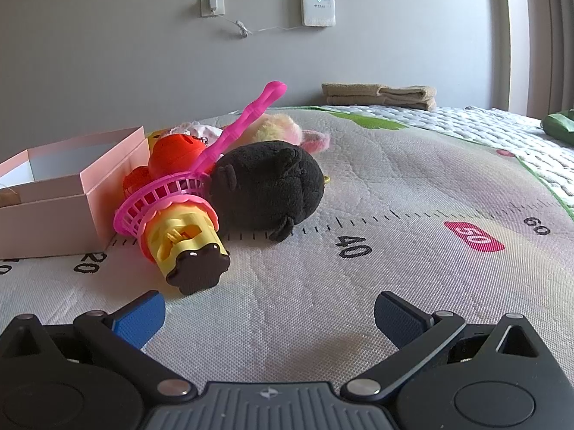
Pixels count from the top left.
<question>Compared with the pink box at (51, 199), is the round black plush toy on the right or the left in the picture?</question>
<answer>right</answer>
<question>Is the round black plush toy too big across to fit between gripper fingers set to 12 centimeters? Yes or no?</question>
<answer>no</answer>
